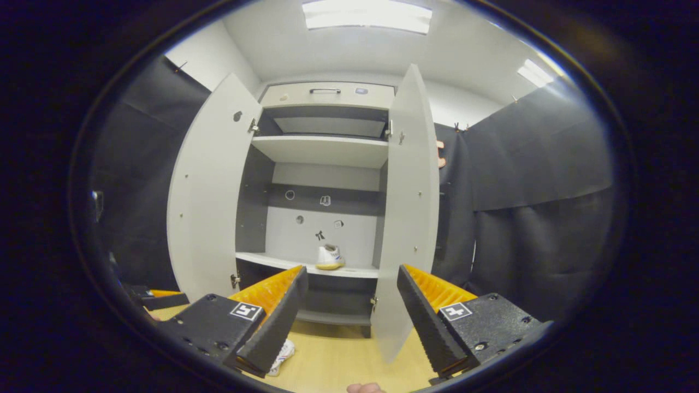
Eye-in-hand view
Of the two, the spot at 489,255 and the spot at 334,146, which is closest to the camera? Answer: The spot at 334,146.
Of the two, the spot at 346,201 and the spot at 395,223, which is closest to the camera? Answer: The spot at 395,223.
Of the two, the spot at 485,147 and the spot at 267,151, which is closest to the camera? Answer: The spot at 267,151.
